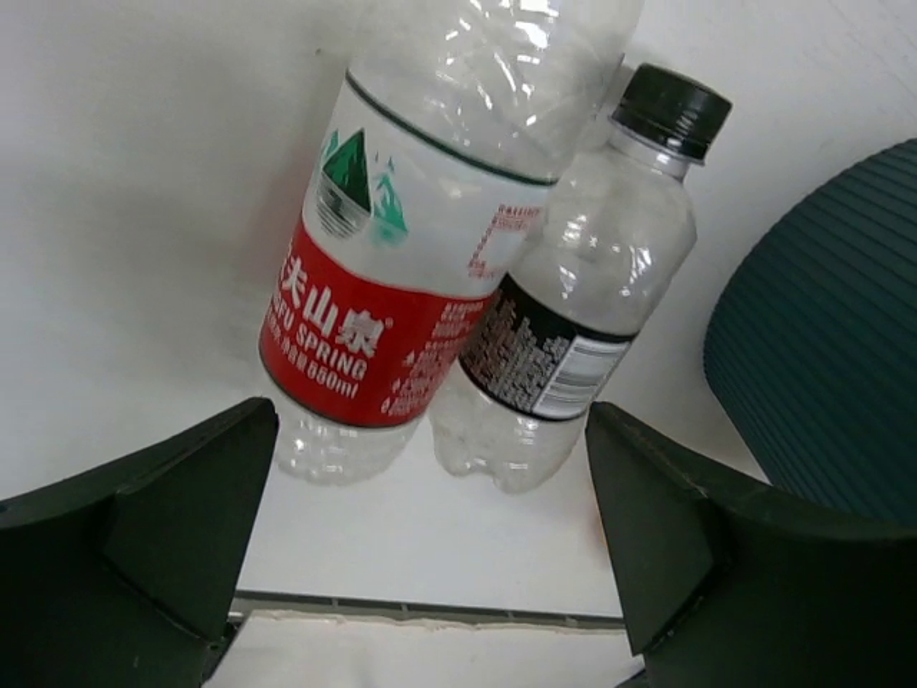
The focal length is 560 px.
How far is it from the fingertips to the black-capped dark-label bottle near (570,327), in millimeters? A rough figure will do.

About 55 mm.

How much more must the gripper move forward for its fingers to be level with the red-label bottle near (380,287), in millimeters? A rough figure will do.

About 23 mm.

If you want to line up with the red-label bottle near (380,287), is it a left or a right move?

Left.

